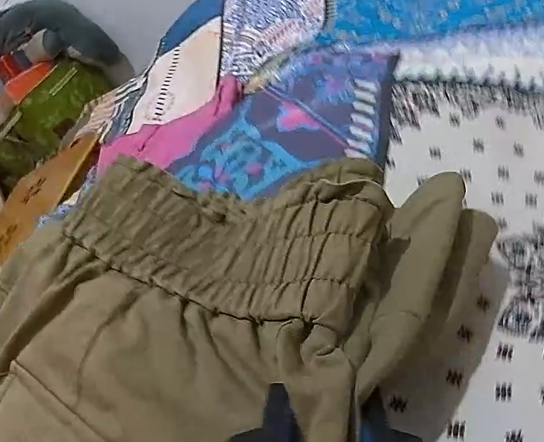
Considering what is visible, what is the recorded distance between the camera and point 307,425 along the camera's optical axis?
99mm

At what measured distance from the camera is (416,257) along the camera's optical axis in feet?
0.450

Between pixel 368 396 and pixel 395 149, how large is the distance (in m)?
0.160

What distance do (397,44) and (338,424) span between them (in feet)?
1.049

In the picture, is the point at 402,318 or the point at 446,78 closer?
the point at 402,318

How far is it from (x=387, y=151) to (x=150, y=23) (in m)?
1.617

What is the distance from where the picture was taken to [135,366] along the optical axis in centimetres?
13.9

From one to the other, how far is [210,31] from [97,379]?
621 mm

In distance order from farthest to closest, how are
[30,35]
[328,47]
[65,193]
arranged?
[30,35]
[65,193]
[328,47]

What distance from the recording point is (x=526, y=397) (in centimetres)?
12.1

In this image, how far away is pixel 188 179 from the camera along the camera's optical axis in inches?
11.19

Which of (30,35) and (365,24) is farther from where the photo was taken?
(30,35)

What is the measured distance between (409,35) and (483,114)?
16.5cm

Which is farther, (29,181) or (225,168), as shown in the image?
(29,181)

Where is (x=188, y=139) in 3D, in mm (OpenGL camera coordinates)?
(-95, 93, -489)

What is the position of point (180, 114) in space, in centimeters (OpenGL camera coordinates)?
(-13.0, 15.2, -60.0)

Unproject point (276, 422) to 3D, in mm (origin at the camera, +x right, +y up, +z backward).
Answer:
(0, -45, -91)

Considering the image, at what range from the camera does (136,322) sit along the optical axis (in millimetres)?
152

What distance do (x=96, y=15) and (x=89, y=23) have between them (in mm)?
64

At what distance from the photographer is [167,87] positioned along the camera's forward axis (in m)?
0.651

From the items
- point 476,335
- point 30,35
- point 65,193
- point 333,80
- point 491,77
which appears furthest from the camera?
point 30,35

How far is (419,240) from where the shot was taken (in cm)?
14.2

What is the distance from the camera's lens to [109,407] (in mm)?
131
